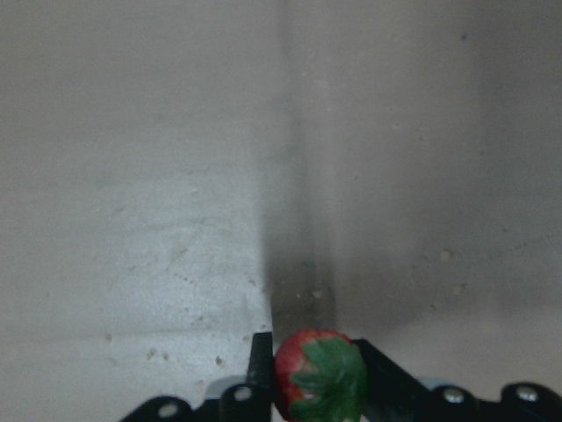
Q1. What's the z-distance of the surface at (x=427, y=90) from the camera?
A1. 0.147 metres.

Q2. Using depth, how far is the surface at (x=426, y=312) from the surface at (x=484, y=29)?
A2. 0.106 metres.

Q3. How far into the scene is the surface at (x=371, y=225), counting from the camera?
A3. 0.156 metres.

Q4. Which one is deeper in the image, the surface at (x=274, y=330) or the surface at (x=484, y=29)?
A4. The surface at (x=274, y=330).

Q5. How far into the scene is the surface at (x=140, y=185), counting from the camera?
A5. 0.162 metres.

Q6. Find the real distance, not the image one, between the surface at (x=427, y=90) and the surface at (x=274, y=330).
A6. 0.109 metres.

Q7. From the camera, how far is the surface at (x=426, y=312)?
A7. 0.159 metres.

